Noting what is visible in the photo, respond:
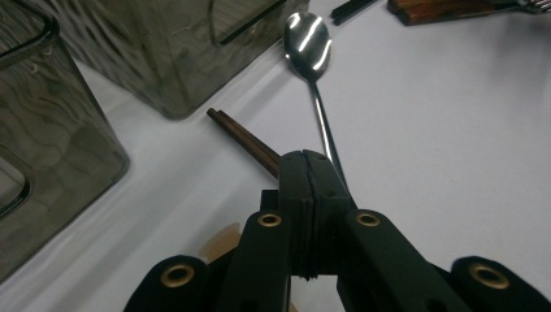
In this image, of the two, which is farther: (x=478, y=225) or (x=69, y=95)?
(x=478, y=225)

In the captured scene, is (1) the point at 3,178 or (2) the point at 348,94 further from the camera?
(2) the point at 348,94

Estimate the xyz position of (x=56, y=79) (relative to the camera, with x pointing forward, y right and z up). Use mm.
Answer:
(88, -69, 24)

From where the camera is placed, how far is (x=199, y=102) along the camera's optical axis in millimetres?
166

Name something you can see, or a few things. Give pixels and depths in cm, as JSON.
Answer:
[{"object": "metal spoon", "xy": [308, 39], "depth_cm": 18.8}]

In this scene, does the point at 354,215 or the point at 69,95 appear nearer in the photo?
the point at 354,215

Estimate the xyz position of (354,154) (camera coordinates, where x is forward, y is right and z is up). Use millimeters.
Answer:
(165, 46, 1)

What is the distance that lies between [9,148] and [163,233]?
0.065m

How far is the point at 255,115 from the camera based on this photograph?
0.172 m

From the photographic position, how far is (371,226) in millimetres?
64

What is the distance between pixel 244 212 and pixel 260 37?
0.380 feet

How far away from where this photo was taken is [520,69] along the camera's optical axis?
0.741 ft

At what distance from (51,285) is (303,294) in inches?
4.13

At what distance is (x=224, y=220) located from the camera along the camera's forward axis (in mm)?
137

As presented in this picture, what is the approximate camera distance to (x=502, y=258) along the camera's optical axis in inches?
5.56

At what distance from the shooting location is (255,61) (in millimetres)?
197

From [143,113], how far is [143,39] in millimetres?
56

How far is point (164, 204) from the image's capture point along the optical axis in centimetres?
13.8
